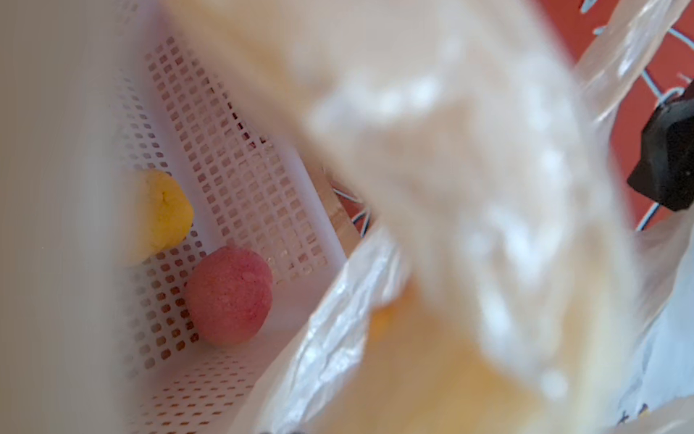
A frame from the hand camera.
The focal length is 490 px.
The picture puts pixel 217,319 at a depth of 351 mm.
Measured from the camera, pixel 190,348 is 367 mm away.
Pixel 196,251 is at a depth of 415 mm.
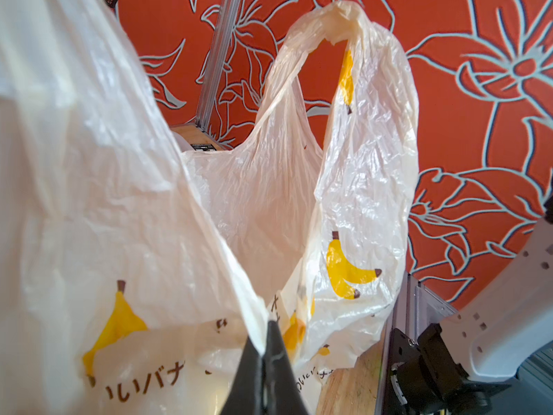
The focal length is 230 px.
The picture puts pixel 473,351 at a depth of 301 mm.
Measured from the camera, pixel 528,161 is 473 mm away.
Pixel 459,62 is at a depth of 464 mm.
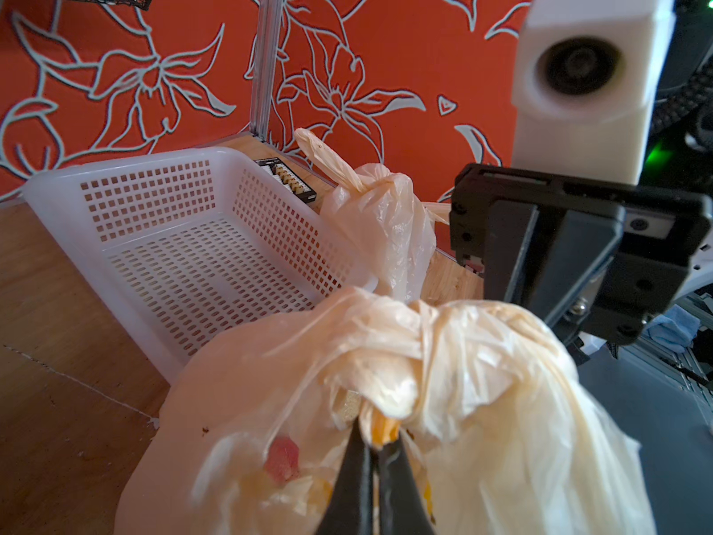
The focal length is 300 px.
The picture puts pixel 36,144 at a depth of 460 mm.
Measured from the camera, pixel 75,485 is 282 mm away.
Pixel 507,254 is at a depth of 131 mm.
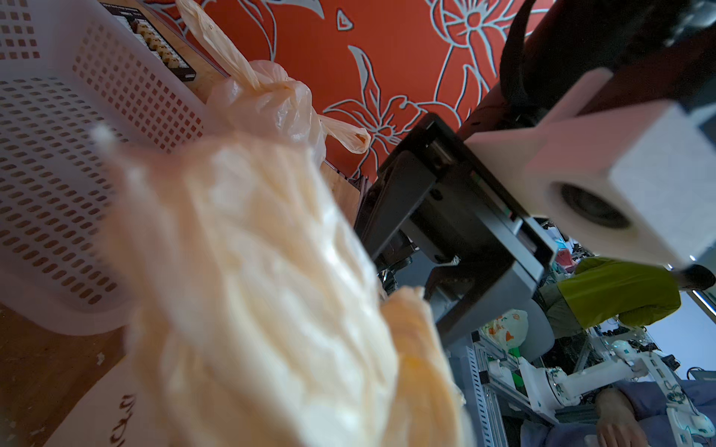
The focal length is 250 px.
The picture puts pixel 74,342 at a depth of 242 mm.
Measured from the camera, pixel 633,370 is 777 mm away.
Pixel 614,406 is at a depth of 715 mm.
